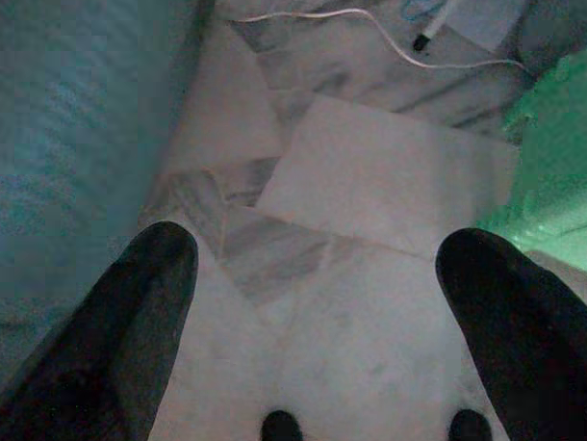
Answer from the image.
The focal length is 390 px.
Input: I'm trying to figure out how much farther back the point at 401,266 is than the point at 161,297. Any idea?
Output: Approximately 661 mm
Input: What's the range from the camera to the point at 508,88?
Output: Approximately 847 mm
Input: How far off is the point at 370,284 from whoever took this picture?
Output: Approximately 725 mm
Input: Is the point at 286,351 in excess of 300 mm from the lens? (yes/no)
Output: Yes
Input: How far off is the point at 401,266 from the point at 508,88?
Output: Approximately 473 mm
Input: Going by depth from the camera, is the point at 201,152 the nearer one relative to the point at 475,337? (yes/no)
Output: No
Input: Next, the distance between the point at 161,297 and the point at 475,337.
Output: Approximately 69 mm
